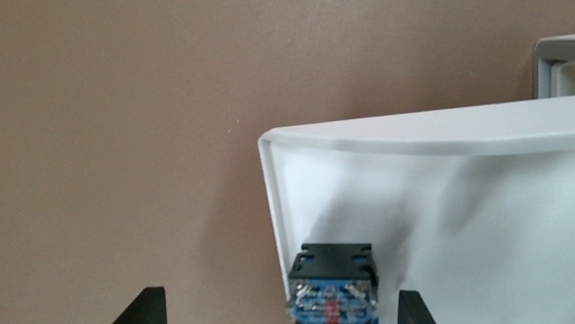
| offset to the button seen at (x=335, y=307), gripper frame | 2.0 cm to the right; 0.2 cm down; 0.3 cm back. |
